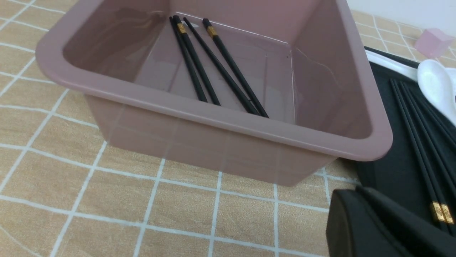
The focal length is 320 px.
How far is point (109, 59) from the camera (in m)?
0.260
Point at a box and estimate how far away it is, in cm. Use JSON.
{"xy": [228, 114], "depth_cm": 18.8}
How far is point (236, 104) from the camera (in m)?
0.329
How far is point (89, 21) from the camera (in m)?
0.219
